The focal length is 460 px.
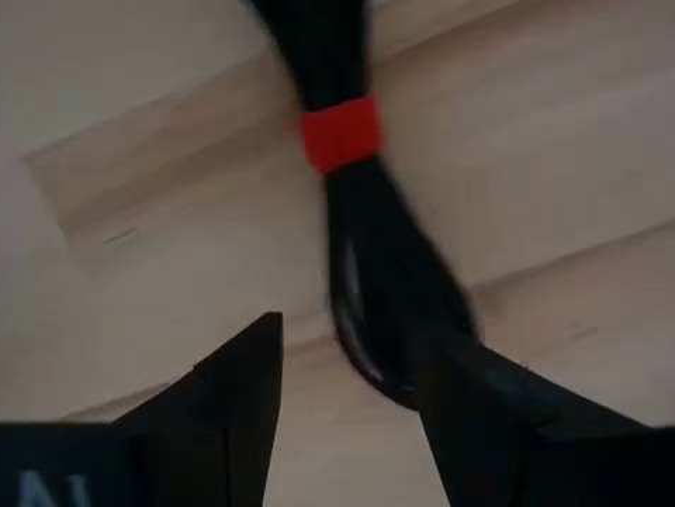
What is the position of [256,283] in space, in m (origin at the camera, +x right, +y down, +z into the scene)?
(-0.029, 0.011, 0.161)

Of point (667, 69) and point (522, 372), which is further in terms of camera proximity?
point (667, 69)

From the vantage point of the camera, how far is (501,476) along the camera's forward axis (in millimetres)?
67

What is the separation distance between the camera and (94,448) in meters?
0.033

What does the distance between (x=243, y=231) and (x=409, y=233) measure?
5.6 cm

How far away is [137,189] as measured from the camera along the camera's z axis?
0.148 meters

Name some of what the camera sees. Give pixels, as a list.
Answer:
- red band (341,134)

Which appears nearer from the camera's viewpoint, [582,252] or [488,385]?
[488,385]

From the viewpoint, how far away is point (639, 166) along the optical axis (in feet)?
0.495

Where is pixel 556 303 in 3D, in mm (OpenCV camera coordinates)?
(78, 18, 167)

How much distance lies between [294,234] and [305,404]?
0.231ft

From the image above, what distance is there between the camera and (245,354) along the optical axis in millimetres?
79

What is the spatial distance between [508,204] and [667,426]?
11.6 cm

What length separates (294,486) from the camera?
0.193 m

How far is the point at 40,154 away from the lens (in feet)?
0.470

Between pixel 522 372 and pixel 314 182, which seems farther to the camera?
pixel 314 182

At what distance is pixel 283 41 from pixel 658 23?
109mm

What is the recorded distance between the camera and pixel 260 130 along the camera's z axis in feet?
0.469
